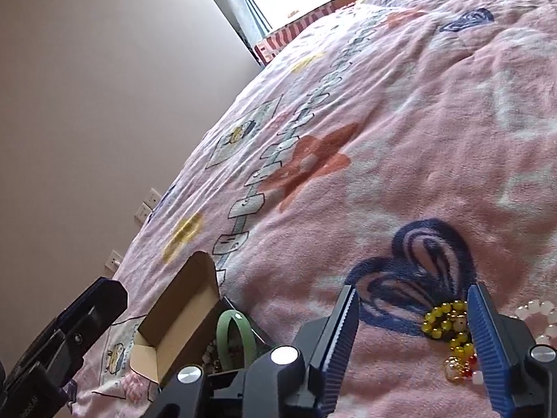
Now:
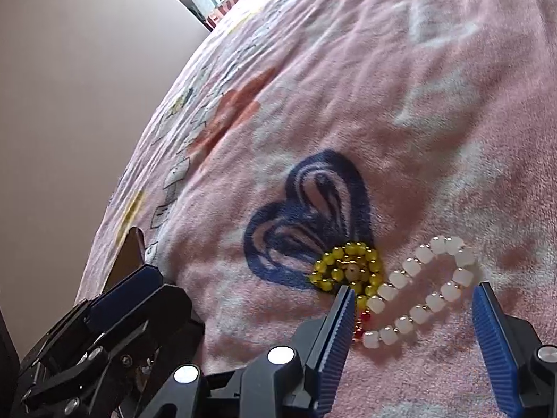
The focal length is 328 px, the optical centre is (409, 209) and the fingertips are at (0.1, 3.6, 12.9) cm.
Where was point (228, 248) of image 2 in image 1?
[324, 291]
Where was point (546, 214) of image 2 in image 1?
out of view
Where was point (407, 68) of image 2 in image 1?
[502, 155]
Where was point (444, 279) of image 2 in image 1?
[538, 333]
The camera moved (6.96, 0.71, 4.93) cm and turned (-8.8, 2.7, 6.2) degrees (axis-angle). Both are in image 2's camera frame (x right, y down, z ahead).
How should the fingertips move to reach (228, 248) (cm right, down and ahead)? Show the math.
Same point in image 1: (324, 291)
Lens distortion: too large to triangulate
Depth by eye ~ 25.4 cm
Right of the camera ~ -15.8 cm
Down from the camera ~ 3.4 cm
From the fingertips = (right, down, depth) - fingertips = (-15.8, 3.4, 25.4) - (0.1, 3.6, 12.9) = (-15.9, -0.2, 12.5) cm
Would the fingertips close on that exact spot? no
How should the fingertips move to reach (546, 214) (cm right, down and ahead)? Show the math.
Same point in image 1: out of view, so can't triangulate
Depth by eye ~ 15.1 cm
Right of the camera ~ 6.8 cm
Down from the camera ~ 0.2 cm
From the fingertips = (right, down, depth) - fingertips = (6.8, 0.2, 15.1) - (0.1, 3.6, 12.9) = (6.7, -3.4, 2.2) cm
Would the fingertips close on that exact spot? no
